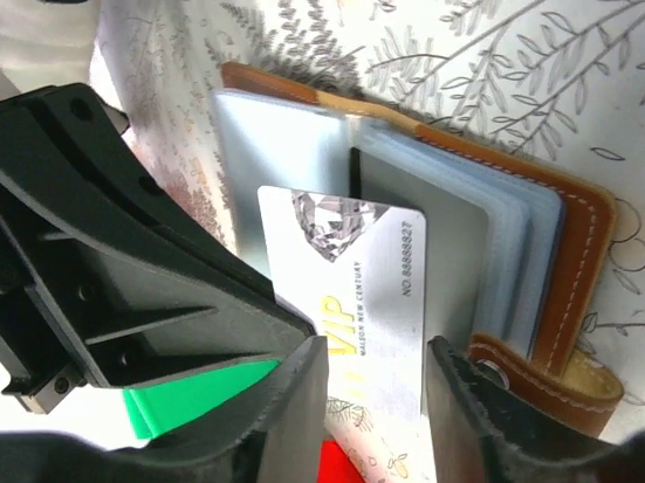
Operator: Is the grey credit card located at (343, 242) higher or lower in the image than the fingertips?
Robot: The grey credit card located at (343, 242) is higher in the image.
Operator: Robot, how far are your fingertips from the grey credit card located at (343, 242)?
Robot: 3.3 cm, roughly.
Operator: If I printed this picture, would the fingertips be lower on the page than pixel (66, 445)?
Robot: No.
